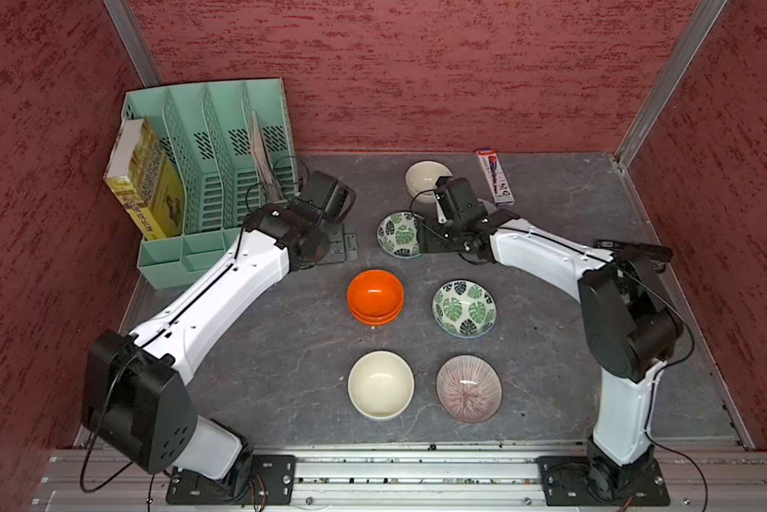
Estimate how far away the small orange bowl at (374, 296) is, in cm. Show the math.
Physical size: about 11.2 cm
Edges: (347, 296), (402, 296)
Size in pixels = 402 - 347 = 55 px
Focal length: about 460 px
Distance from the camera = focal length * physical size / size in pixels = 460 * 11.2 / 55 = 93.7 cm
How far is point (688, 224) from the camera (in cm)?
102.0
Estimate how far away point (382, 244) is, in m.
0.997
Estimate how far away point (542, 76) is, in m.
1.085
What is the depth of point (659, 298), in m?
0.533
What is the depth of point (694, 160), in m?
1.001
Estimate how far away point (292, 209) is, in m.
0.640
